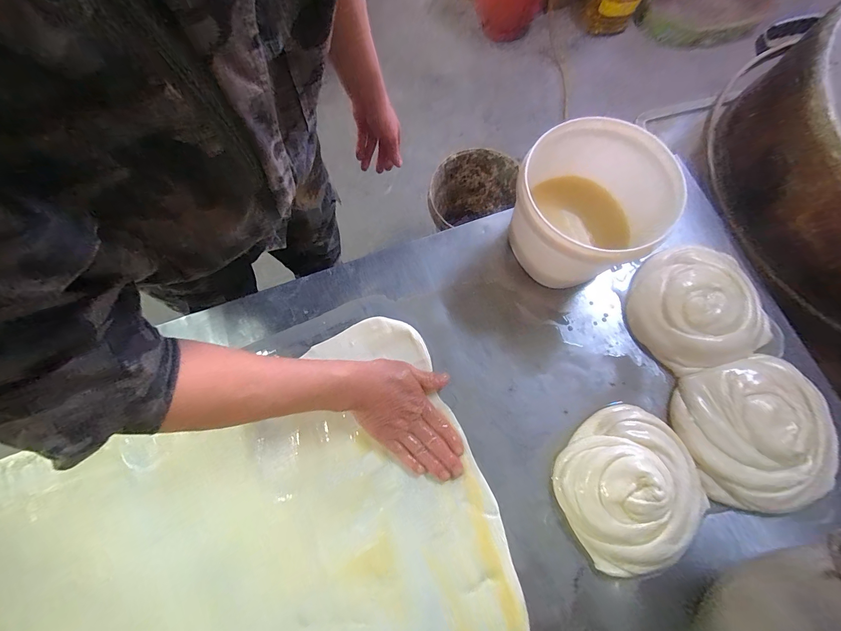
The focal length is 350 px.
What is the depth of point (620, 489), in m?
0.415
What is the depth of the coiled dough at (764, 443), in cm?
46.4
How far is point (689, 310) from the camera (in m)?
0.485
